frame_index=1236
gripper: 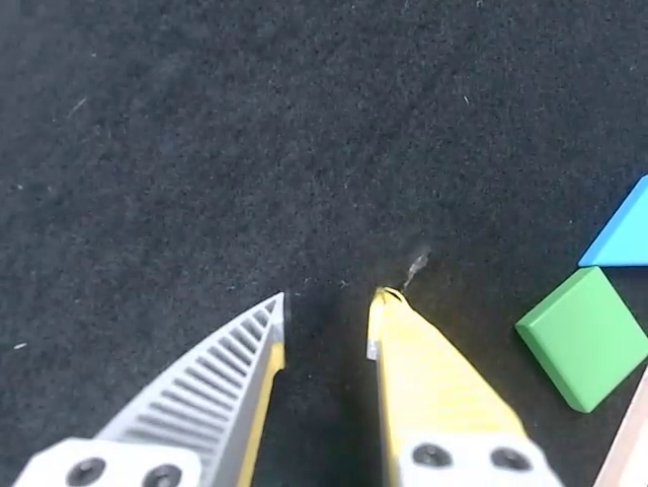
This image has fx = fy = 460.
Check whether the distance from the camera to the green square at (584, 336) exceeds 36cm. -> No
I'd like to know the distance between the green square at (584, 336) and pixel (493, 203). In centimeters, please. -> 5.2cm
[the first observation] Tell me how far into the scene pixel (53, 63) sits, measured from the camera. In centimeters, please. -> 14.1cm
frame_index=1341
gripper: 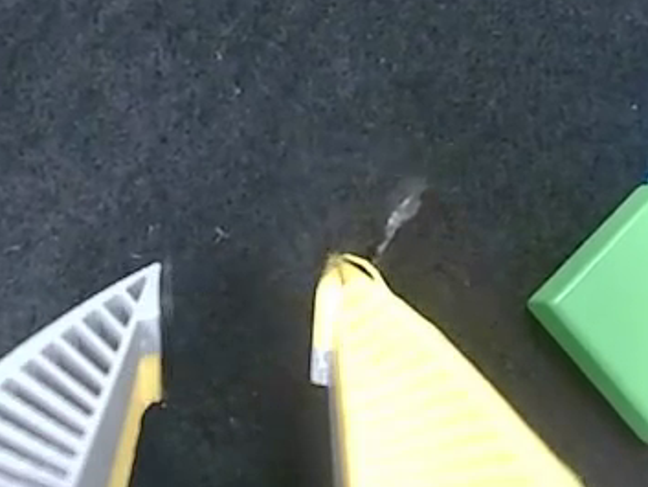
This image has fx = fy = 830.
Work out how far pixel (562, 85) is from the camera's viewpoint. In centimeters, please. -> 16.6cm
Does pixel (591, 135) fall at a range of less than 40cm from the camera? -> Yes
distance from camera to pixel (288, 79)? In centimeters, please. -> 15.0cm
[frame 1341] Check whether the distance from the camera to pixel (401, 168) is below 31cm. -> Yes
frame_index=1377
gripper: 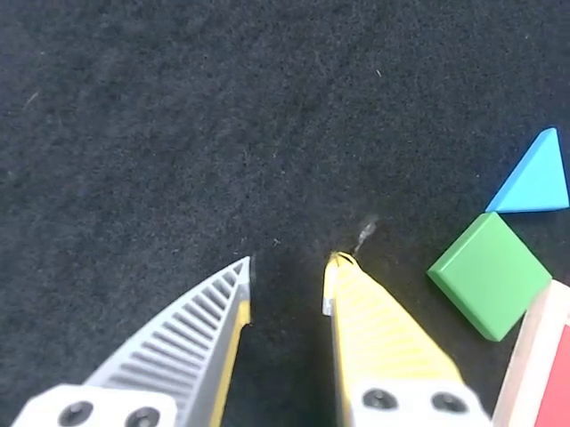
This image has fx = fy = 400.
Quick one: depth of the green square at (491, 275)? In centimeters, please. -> 14.9cm
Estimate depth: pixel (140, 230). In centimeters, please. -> 13.9cm
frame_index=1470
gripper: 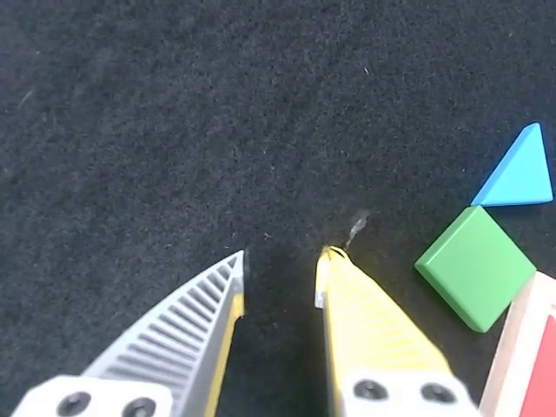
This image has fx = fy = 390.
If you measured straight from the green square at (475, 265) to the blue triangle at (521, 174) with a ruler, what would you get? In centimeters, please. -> 4.3cm
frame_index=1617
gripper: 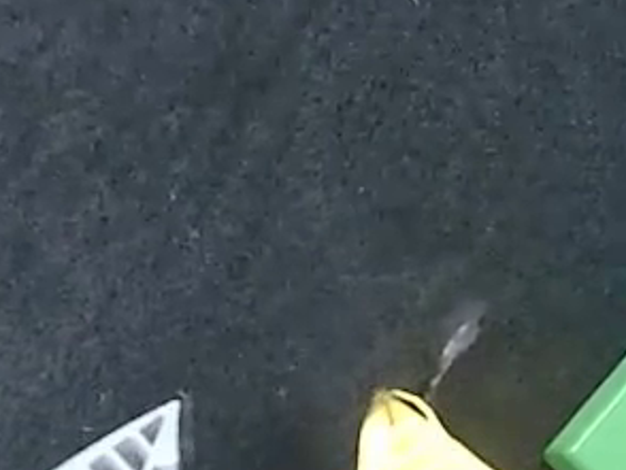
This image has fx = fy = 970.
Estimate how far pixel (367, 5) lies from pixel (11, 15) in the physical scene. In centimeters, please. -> 5.9cm
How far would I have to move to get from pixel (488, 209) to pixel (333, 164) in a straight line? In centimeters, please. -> 2.7cm
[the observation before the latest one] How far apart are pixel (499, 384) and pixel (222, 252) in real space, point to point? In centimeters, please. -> 11.4cm
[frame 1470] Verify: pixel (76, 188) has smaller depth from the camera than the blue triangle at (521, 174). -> Yes
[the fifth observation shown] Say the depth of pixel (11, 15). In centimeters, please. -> 15.3cm
